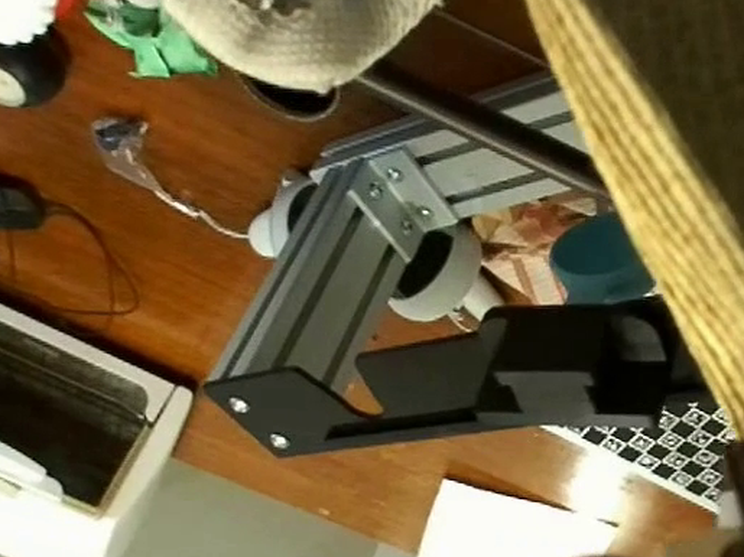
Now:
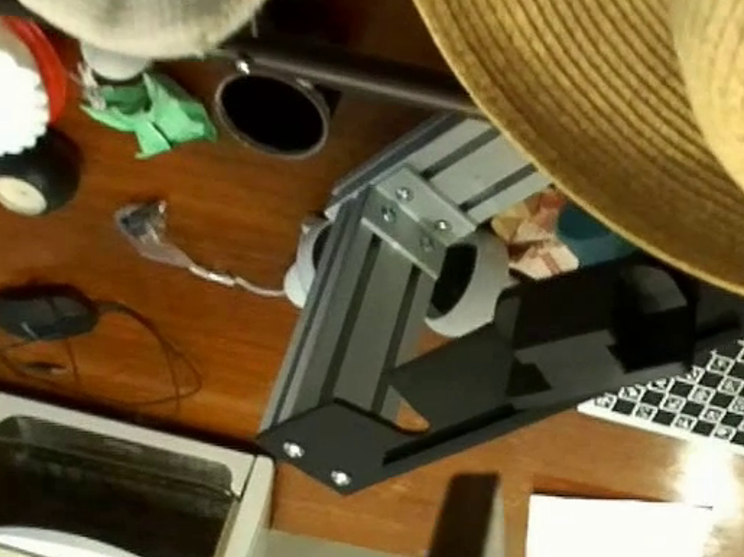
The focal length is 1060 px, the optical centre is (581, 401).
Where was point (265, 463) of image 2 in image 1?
[184, 394]
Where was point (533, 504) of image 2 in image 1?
[444, 487]
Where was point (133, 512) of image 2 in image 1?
[33, 414]
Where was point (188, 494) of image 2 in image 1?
[98, 408]
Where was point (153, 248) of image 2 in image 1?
[123, 165]
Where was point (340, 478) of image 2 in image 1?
[278, 441]
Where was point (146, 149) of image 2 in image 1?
[142, 70]
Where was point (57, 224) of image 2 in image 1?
[28, 118]
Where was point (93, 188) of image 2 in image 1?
[74, 93]
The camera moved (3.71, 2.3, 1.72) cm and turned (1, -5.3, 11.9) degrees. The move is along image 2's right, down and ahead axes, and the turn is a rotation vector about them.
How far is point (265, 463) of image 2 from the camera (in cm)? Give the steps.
Same point in image 1: (184, 394)
Lens distortion: small
With the camera's turn undone = (184, 394) rotated by (-1, 5.3, -11.9) degrees = (300, 482)
Parallax in x = 300 − 265 = 35 px
Pixels from centre = 300 − 581 = -281 px
Depth = (focal length × move right − pixels from centre × move ahead) ÷ parallax = (1060 × 3.71 − (-281) × 1.72) ÷ 35 = (3932.6 − (-483.32)) ÷ 35 = 4415.92 ÷ 35 = 126.2 cm
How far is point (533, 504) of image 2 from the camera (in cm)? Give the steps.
Same point in image 1: (444, 487)
Lens distortion: small
With the camera's turn undone = (444, 487) rotated by (-1, 5.3, -11.9) degrees = (564, 521)
Parallax in x = 564 − 533 = 31 px
Pixels from centre = 564 − 581 = -17 px
Depth = (focal length × move right − pixels from centre × move ahead) ÷ parallax = (1060 × 3.71 − (-17) × 1.72) ÷ 31 = (3932.6 − (-29.24)) ÷ 31 = 3961.84 ÷ 31 = 127.8 cm
